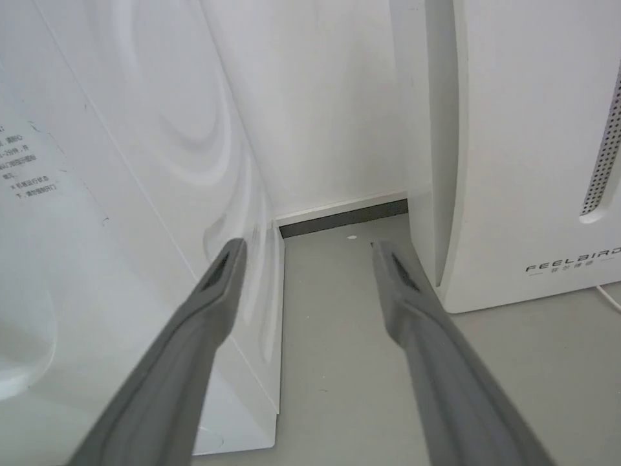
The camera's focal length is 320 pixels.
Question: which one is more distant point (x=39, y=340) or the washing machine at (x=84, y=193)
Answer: point (x=39, y=340)

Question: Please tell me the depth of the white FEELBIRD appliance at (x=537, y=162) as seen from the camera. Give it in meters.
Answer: 0.37 metres

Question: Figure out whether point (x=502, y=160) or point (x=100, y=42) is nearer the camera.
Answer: point (x=100, y=42)

